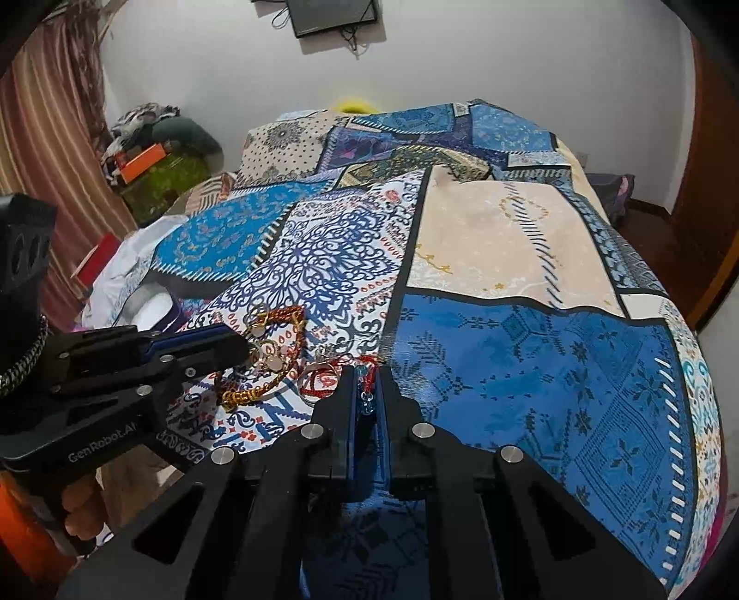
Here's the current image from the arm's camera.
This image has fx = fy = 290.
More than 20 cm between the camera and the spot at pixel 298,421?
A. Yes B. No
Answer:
B. No
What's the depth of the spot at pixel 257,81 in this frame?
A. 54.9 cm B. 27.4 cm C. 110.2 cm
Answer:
C. 110.2 cm
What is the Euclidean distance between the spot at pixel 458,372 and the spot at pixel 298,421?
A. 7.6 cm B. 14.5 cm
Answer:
A. 7.6 cm
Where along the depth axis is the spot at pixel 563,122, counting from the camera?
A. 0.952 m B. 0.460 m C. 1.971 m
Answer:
A. 0.952 m
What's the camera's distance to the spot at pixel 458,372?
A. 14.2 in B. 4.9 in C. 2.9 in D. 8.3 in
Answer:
B. 4.9 in
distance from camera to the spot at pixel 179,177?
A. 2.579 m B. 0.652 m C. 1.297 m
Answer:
C. 1.297 m
